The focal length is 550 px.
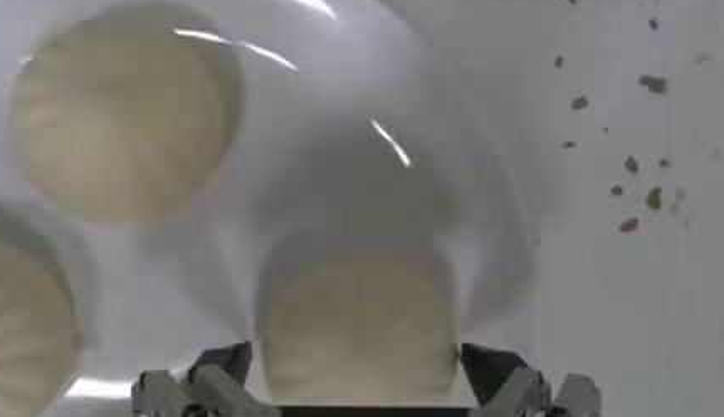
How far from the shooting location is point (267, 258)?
24.0 centimetres

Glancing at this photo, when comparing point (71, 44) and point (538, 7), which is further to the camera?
point (538, 7)

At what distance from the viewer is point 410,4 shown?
255 millimetres

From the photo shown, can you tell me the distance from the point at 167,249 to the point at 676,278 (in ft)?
0.796

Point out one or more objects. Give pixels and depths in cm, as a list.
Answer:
- plate [462, 165]: 25.2 cm

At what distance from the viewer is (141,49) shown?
0.739 feet

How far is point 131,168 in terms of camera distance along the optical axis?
8.96 inches

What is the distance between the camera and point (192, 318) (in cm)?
23.4

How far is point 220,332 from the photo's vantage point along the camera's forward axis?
0.236 meters

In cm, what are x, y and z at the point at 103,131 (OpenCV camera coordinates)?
(-10.8, -3.2, 22.4)

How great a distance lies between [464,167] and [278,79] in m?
0.092

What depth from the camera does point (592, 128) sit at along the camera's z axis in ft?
0.885

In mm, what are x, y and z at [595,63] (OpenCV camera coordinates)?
(111, -69, 271)

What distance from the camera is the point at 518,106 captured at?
26.3cm

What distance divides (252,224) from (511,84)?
13.6 centimetres

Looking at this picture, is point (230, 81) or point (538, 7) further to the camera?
point (538, 7)

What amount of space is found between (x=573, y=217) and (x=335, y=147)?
0.119 metres
